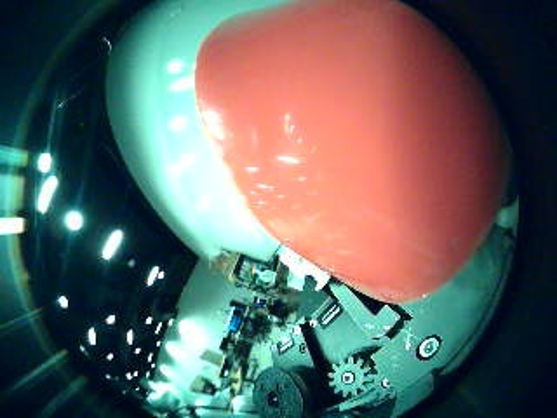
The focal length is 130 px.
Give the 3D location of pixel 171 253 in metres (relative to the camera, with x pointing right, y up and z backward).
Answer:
(-3.724, -1.662, -3.669)

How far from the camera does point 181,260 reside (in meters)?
4.289

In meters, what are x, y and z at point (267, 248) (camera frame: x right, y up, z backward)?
(-0.141, -0.580, -1.767)

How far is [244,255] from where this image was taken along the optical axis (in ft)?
7.531

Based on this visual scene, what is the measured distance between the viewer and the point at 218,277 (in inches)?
189.79

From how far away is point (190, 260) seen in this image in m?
4.876

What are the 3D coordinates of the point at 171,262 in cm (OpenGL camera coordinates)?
(-380.1, -200.9, -367.1)

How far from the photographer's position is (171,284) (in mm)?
3641

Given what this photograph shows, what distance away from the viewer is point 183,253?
14.391ft

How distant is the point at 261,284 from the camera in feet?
5.524

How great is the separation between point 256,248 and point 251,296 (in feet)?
12.532

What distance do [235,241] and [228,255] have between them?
60.1 centimetres

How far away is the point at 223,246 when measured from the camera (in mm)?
2323

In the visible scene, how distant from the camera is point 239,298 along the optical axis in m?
4.273
